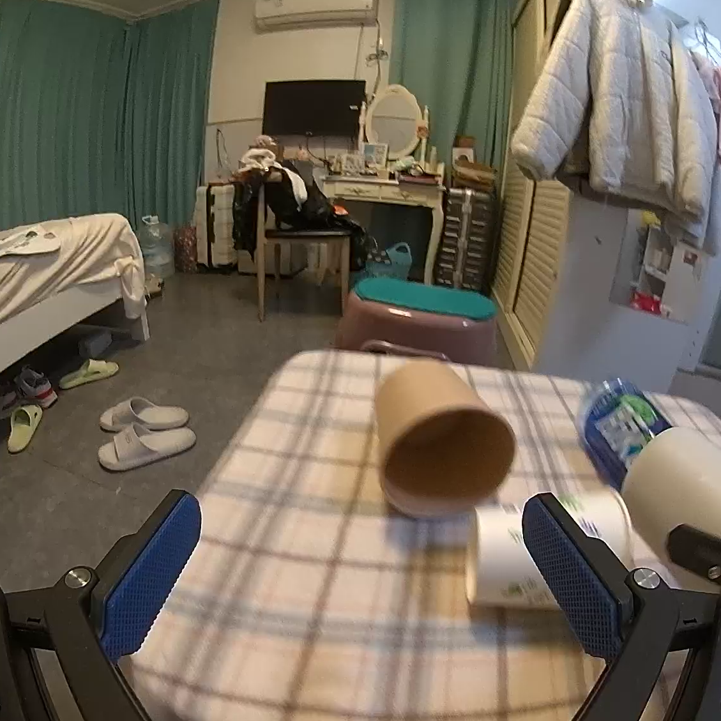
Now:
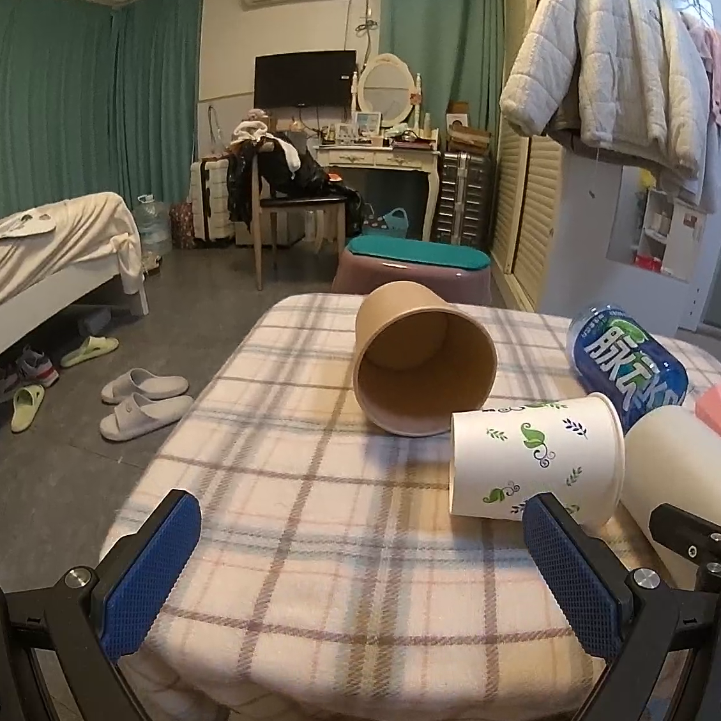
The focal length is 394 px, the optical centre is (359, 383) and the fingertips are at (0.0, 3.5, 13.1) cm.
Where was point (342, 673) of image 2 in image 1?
out of view
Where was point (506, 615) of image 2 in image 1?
[516, 691]
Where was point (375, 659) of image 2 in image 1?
out of view
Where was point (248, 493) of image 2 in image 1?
[274, 577]
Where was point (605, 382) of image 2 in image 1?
[613, 459]
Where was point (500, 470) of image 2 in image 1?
[519, 569]
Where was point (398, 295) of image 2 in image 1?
[423, 383]
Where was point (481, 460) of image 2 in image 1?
[503, 560]
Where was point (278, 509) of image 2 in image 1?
[305, 594]
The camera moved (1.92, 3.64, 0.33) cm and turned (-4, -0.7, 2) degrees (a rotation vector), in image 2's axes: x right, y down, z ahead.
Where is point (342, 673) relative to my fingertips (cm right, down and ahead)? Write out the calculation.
Match in image 1: out of view, so can't triangulate
Depth: about 12.6 cm
Right of the camera: about -0.7 cm
Down from the camera: about 11.6 cm
Offset = (right, down, depth) - fingertips = (-0.7, 11.6, 12.6) - (0.0, 3.5, 13.1) = (-0.7, 8.1, -0.5) cm
Between the fingers? no
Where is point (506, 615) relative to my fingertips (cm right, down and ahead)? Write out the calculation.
Match in image 1: (516, 691)
Lens distortion: too large to triangulate
Depth: about 14.7 cm
Right of the camera: about 6.7 cm
Down from the camera: about 10.5 cm
Offset = (right, down, depth) - fingertips = (6.7, 10.5, 14.7) - (0.0, 3.5, 13.1) = (6.7, 7.0, 1.6) cm
Between the fingers? no
